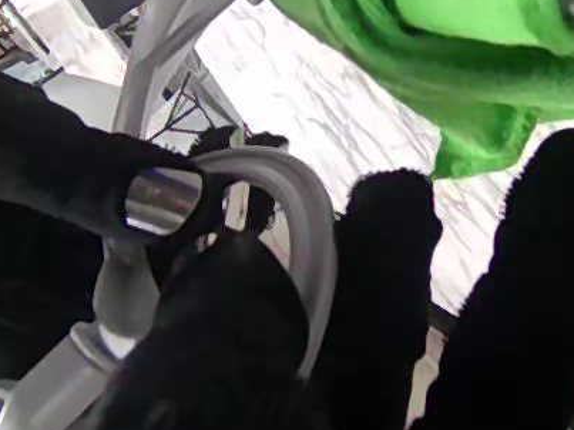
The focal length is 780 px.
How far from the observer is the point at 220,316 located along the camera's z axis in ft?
0.33

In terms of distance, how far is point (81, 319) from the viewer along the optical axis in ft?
0.67

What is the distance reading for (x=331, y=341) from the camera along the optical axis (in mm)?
135

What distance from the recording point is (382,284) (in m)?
0.14

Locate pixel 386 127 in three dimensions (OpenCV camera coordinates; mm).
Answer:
(76, -66, 576)

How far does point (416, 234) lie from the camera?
14.9 centimetres

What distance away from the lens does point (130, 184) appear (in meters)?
0.16

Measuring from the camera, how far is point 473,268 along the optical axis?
63.0 cm

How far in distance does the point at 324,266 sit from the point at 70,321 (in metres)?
0.09

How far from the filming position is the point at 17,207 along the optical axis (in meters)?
0.21

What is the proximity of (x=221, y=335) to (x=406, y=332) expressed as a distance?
5.0cm

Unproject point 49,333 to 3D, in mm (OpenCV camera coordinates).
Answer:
(-56, 28, 202)

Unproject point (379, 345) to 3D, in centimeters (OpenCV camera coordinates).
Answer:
(1.6, 2.2, 13.5)

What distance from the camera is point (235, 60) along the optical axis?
2.697 ft

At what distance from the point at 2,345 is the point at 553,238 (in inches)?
5.33
